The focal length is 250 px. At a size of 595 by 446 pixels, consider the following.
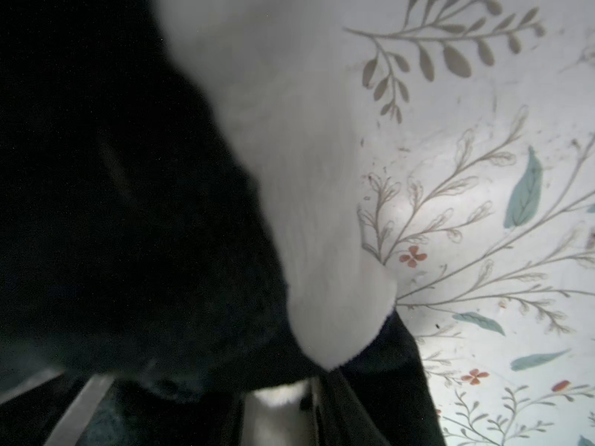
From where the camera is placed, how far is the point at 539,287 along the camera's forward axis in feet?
0.454

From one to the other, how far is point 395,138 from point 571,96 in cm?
6.3

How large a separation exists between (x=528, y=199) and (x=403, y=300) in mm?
71

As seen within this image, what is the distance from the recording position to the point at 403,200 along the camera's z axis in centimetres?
11.6

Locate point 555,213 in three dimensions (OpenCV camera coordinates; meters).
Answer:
(0.116, -0.004, 0.120)

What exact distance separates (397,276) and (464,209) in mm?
43

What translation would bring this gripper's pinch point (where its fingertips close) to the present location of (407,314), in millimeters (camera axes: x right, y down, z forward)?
(68, -1, 52)

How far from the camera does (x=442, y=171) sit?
11.1 centimetres

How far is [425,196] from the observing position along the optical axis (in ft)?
0.379

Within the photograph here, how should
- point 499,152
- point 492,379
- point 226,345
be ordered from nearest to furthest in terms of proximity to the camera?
point 226,345 → point 499,152 → point 492,379

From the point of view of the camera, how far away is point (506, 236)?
12.5 cm

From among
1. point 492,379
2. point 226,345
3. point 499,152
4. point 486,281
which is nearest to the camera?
point 226,345

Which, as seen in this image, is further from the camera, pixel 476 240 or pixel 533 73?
pixel 476 240

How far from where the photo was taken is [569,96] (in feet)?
0.325

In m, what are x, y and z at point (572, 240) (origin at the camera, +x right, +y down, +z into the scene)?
(0.129, 0.008, 0.126)

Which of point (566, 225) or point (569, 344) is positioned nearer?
point (566, 225)

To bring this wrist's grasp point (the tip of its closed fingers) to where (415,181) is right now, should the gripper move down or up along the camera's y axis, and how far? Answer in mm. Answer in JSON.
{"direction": "up", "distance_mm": 67}

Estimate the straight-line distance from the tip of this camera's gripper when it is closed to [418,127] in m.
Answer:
0.101

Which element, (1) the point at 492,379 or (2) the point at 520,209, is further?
(1) the point at 492,379

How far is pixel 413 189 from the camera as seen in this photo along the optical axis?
11.4 cm

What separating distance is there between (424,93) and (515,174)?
53mm

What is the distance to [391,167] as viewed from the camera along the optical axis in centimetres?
11.0

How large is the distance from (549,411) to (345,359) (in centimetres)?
18.9

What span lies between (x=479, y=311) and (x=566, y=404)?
111 millimetres

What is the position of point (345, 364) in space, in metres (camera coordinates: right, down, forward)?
(0.020, 0.056, 0.109)

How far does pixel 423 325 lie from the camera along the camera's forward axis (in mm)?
151
